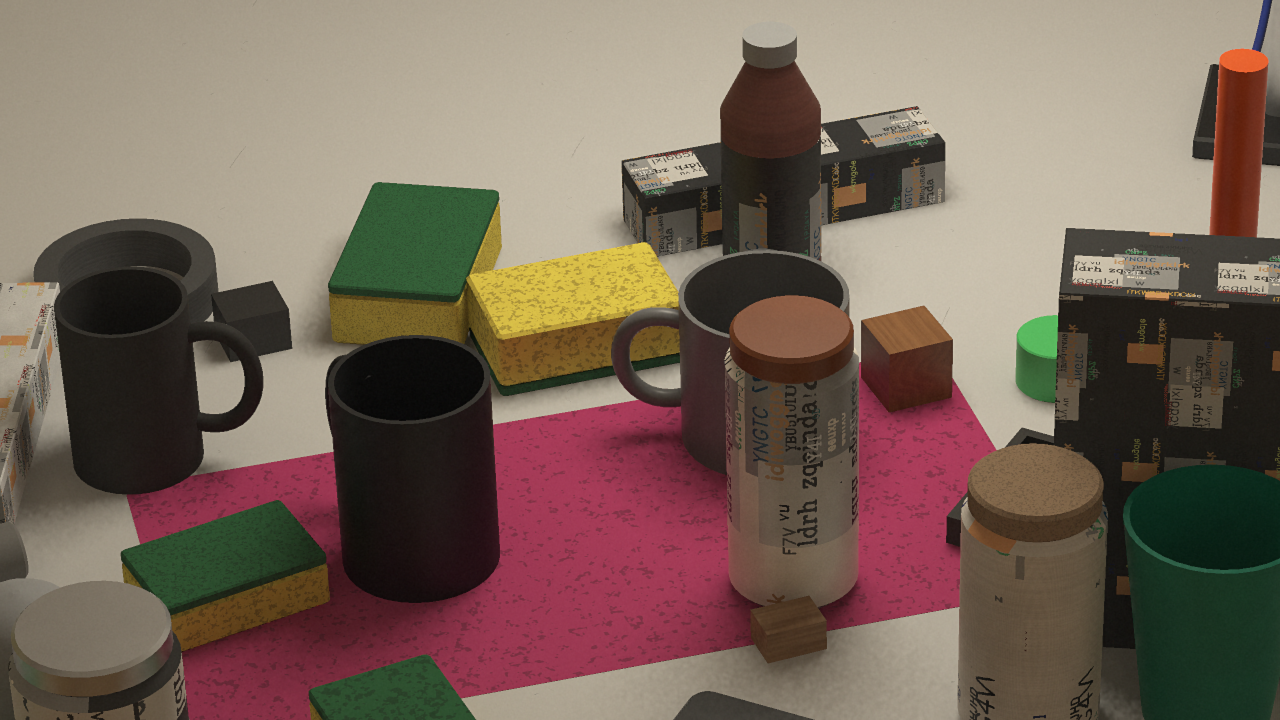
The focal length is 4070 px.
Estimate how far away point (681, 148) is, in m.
2.441
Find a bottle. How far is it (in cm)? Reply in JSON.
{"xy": [771, 149], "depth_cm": 224.2}
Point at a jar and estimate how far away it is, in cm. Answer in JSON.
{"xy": [792, 451], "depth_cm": 198.6}
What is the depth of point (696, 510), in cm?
212.4
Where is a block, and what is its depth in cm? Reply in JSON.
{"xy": [255, 317], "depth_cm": 224.6}
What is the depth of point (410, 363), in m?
2.077
